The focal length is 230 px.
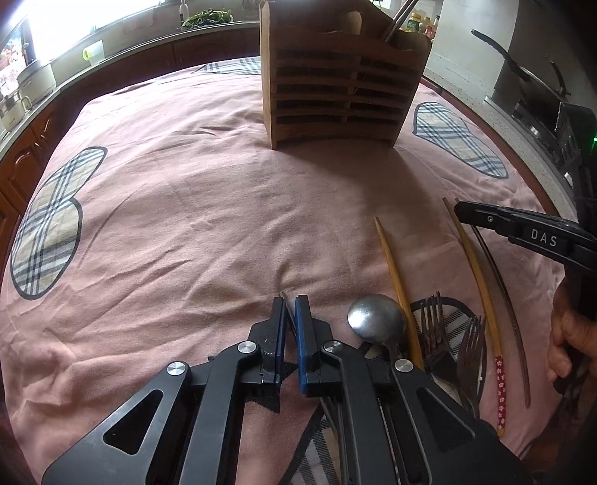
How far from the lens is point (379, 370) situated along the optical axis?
0.229 feet

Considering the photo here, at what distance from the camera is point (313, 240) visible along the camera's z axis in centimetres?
14.9

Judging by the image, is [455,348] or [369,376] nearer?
[369,376]

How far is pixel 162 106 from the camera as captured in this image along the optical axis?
0.827ft

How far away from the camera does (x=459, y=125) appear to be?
0.911 ft

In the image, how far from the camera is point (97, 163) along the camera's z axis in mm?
187

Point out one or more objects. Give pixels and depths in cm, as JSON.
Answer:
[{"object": "spoon", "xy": [376, 318], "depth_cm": 12.0}, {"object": "slatted wooden holder", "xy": [336, 82], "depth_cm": 15.3}, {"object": "pink cloth", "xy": [194, 209], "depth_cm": 15.6}, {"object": "thin metal chopstick", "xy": [284, 296], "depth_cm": 12.8}]

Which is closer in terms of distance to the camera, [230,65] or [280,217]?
[280,217]

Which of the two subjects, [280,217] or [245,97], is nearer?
[280,217]

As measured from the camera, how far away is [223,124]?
21.8 centimetres

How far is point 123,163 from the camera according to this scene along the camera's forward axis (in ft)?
0.60

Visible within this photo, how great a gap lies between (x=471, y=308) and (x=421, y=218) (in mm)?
84

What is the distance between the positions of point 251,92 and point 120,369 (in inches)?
13.10

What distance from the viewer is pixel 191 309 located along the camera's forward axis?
0.12m

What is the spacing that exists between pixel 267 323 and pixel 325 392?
4.2 cm

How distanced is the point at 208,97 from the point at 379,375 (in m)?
0.34

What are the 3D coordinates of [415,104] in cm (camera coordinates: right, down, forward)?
(22.6, -24.7, 30.4)

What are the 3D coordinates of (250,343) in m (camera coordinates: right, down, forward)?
(-0.014, 0.038, 0.082)
